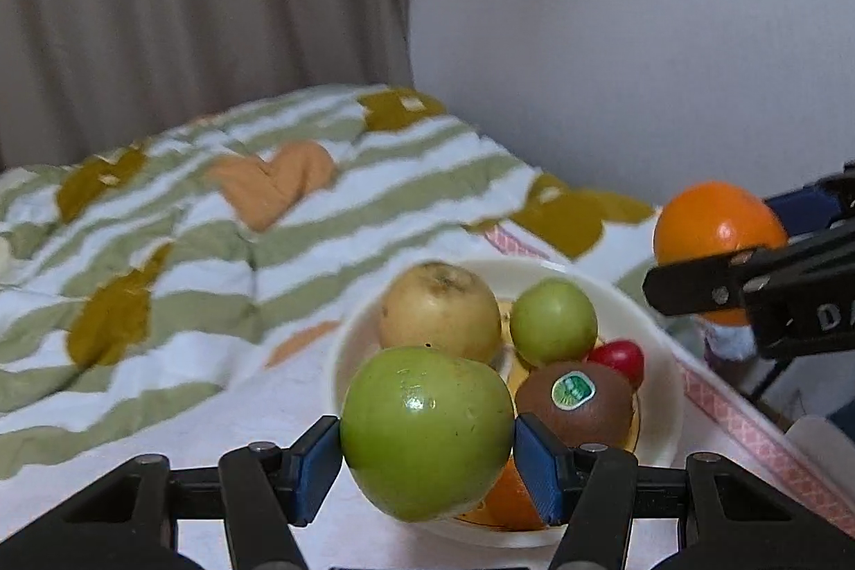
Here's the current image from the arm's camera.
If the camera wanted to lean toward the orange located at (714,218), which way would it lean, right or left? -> right
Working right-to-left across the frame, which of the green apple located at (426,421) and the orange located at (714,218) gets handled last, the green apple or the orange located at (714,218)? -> the green apple
